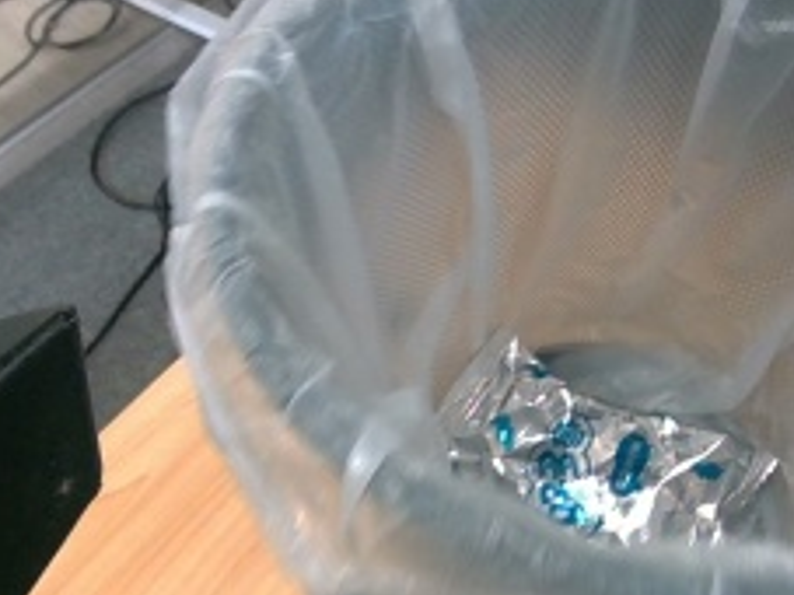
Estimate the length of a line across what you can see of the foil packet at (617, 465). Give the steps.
True span ≈ 16.5 cm
Edges: (450, 396), (757, 523)
Span in pixels = √((757 - 450)² + (523 - 396)²) = 332 px
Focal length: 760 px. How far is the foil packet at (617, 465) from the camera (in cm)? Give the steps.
Depth = focal length × true span / span in pixels = 760 × 16.5 / 332 = 37.8 cm
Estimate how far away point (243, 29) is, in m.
0.21
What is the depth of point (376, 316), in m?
0.31
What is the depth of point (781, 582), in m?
0.12
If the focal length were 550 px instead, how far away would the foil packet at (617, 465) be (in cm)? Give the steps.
Depth = focal length × true span / span in pixels = 550 × 16.5 / 332 = 27.3 cm
